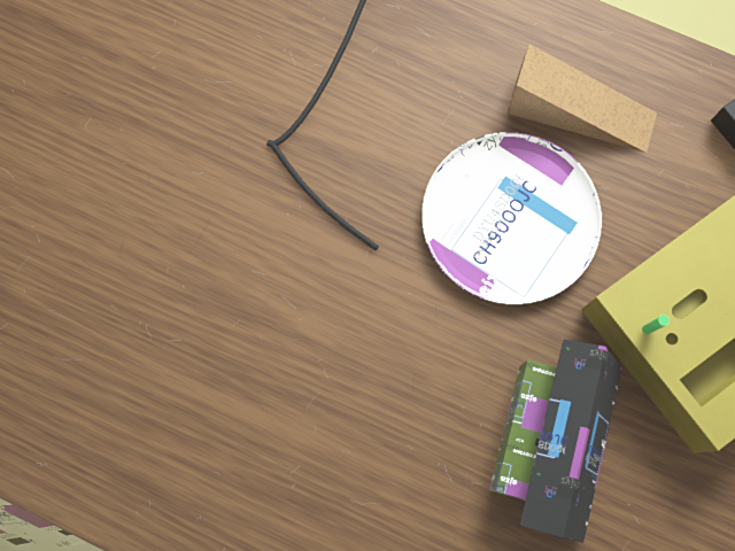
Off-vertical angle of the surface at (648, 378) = 0°
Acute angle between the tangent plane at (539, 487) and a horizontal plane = 25°
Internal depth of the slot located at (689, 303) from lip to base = 0.01 meters
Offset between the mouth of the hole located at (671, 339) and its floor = 0.01 meters
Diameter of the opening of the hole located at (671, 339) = 0.01 meters
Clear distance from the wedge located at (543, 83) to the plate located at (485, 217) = 0.02 meters
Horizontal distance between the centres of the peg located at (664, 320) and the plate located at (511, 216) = 0.16 meters
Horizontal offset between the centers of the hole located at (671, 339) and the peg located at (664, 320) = 0.02 meters
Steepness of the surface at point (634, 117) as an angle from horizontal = 25°
